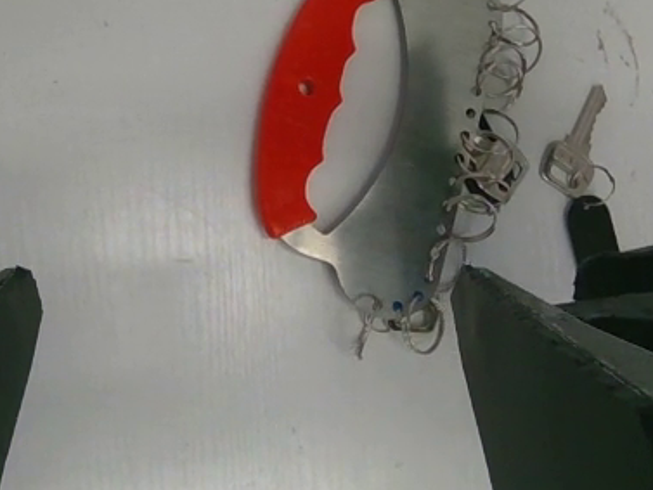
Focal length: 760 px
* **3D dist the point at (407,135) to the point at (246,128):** 67 mm.
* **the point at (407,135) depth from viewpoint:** 306 mm.
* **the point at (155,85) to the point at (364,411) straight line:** 148 mm.
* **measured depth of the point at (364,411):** 299 mm.
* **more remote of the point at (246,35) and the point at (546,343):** The point at (246,35).
